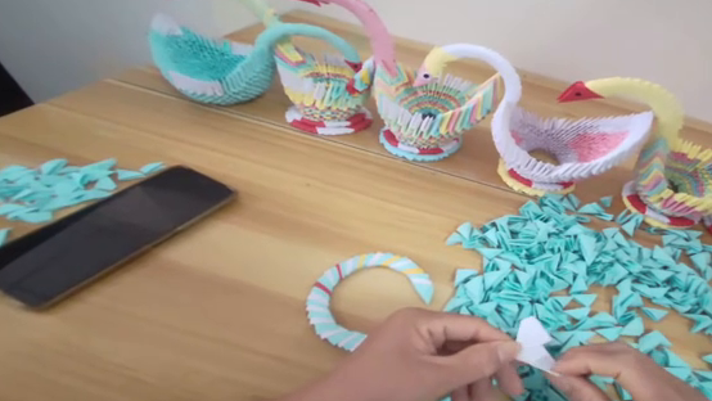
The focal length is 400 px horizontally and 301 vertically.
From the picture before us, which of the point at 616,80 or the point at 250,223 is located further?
the point at 250,223

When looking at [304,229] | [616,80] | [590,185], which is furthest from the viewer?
[590,185]

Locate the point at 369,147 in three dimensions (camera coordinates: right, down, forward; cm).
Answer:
(1.7, -8.4, 49.3)

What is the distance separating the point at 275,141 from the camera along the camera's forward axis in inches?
19.74

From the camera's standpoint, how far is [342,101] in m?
0.462

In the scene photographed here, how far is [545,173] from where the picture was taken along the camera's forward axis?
1.275 ft

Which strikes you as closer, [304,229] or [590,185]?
[304,229]

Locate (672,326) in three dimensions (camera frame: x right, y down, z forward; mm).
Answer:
(284, 157, 320)

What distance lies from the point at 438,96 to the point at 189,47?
29.8 centimetres

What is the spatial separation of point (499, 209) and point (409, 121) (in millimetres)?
158

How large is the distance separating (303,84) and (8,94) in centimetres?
95.1

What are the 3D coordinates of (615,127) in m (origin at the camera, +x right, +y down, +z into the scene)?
(0.273, -0.101, 0.369)

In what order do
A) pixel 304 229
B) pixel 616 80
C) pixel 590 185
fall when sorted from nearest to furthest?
pixel 616 80 → pixel 304 229 → pixel 590 185

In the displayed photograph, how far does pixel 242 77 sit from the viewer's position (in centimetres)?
47.7

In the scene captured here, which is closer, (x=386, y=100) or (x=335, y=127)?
(x=386, y=100)

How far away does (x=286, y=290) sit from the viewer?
36.0cm

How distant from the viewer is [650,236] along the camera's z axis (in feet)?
1.288

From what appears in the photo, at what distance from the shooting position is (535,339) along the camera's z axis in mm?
235

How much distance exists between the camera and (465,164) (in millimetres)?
475

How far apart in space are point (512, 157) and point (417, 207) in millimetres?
121

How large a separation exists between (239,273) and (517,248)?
23.9 cm

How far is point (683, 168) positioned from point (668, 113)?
146 mm

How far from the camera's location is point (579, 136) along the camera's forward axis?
416 mm
